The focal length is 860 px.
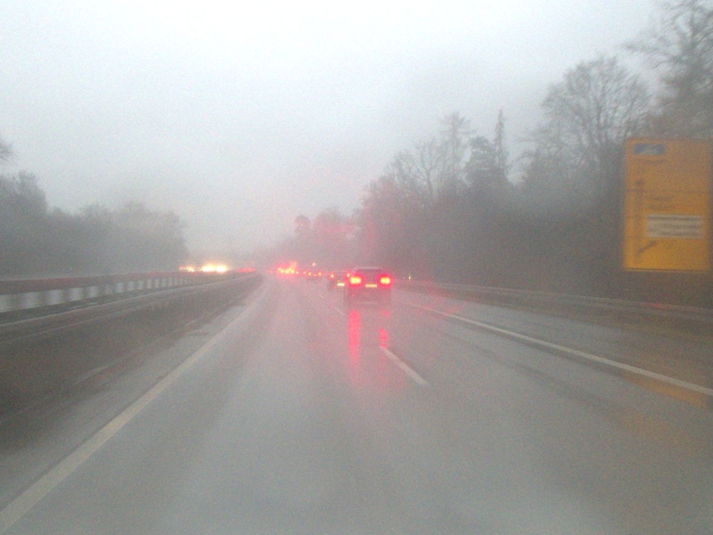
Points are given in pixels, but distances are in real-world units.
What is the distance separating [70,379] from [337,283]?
5077 cm

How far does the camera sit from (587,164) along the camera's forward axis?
2728cm

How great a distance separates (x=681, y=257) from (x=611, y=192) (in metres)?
2.88

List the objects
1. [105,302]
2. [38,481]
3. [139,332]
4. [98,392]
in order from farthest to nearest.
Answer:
1. [105,302]
2. [139,332]
3. [98,392]
4. [38,481]

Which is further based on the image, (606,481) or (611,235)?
(611,235)

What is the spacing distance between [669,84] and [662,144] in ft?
5.74

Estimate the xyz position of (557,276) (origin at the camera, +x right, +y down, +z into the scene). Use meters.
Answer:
(6.38, 0.27, 27.51)

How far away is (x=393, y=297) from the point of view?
116ft

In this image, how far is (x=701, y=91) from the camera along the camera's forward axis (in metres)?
26.7

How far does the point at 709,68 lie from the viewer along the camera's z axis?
2654 centimetres

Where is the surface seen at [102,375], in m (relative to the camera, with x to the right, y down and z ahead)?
(-3.50, 1.41, 11.67)

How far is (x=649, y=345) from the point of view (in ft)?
88.8

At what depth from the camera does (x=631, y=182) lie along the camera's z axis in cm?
2706

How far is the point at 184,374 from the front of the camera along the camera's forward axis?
1260cm

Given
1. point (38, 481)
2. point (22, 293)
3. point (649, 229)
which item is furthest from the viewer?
point (649, 229)

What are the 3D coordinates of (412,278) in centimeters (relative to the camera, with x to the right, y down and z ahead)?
(464, 89, 7068)

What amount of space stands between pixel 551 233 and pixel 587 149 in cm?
274

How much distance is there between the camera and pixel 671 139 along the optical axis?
25394mm

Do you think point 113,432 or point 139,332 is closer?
point 113,432

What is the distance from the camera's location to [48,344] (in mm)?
10482

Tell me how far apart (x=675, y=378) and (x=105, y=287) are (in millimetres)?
18160

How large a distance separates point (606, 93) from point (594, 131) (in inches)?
45.4

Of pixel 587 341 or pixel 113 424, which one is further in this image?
pixel 587 341
